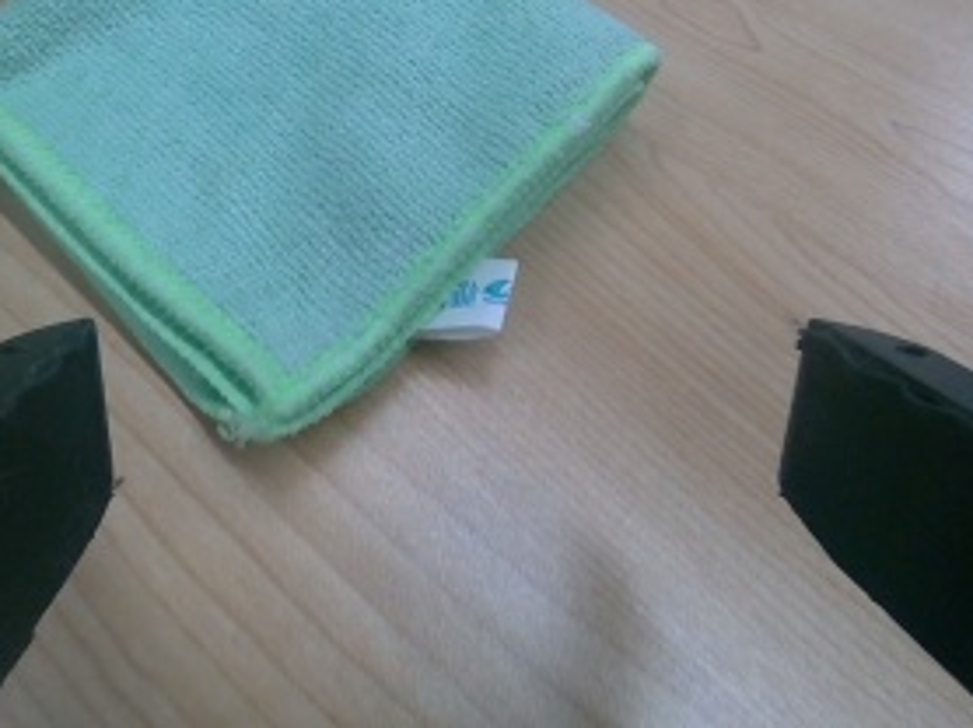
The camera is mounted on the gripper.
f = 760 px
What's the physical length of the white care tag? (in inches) about 0.8 inches
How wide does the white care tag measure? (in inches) about 0.5 inches
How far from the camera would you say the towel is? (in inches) about 6.6 inches
